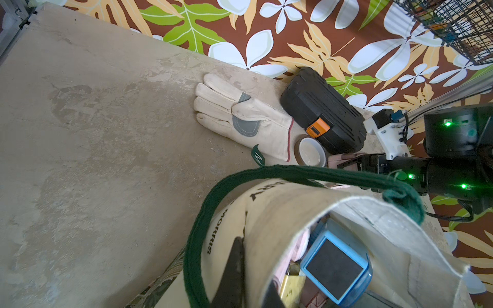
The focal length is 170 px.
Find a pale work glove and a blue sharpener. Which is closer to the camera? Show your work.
Pale work glove: pixel (238, 117), depth ~ 38.9 cm
Blue sharpener: pixel (336, 265), depth ~ 18.2 cm
Comparison: 18.2 < 38.9
Closer to the camera: blue sharpener
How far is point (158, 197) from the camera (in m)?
0.281
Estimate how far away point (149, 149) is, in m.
0.303
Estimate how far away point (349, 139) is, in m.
0.428
